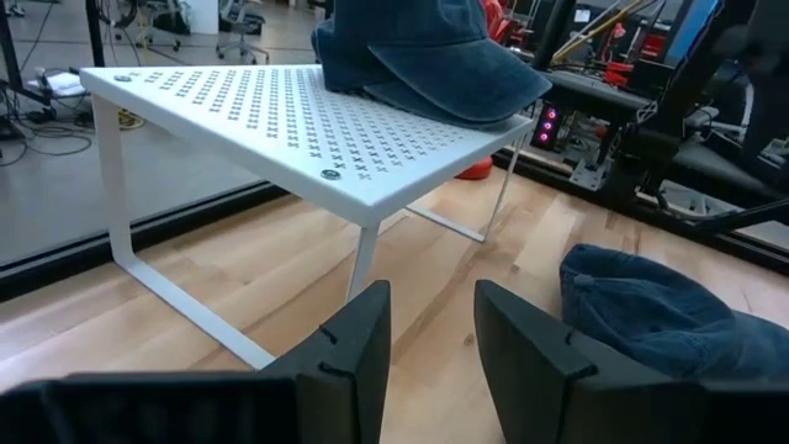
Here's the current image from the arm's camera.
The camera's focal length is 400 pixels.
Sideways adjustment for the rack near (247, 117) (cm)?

9.8 cm to the left.

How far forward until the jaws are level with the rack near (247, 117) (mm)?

141 mm.

